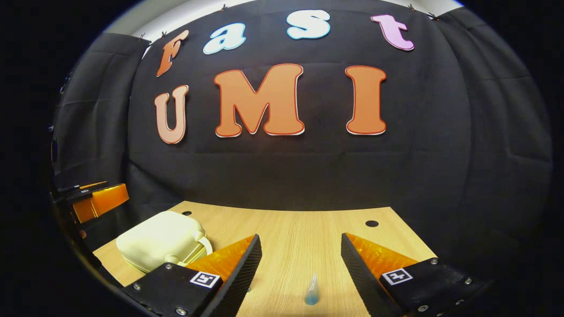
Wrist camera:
Relative to the camera, point (369, 103) sits at a depth of 0.525 m.
Point (369, 103) lies at a distance from the light wooden table at (295, 231) of about 0.576 m.
The photo places the light wooden table at (295, 231) at a depth of 0.537 m.
Along the camera's viewing axis, point (354, 64) is 0.491 m out.
Point (311, 236) appears at a camera distance of 0.501 m.
